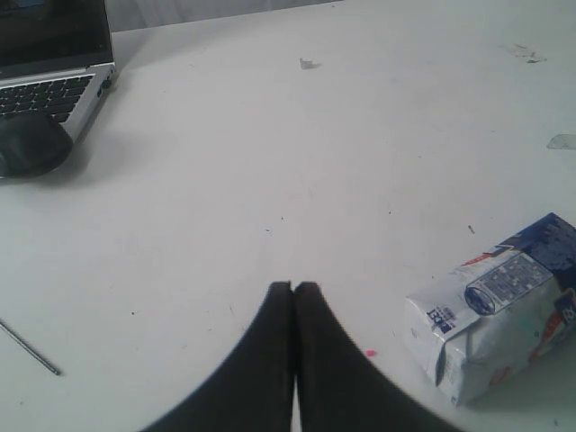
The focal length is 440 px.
Input: Tell me whether the hand should shift up or down, as the wrist camera sees it, to point at the thin metal rod at pixel (57, 373).
Output: Down.
Input: Tell me the along-axis distance from the gripper's tips to the dark mouse at pixel (37, 144). Answer in centimeters.
Output: 28 centimetres.
Input: How much left-right adjustment before the fingers are lined up with the thin metal rod at pixel (57, 373), in centimeters?
Output: Left by 14 centimetres.
Input: Compute the lateral displacement of the dark mouse at pixel (37, 144) from the center of the fingertips. Answer in centimeters.
Output: Left by 22 centimetres.
Input: Forward gap along the gripper's axis between gripper tips and the thin metal rod at pixel (57, 373), in centimeters?
Output: 11 centimetres.
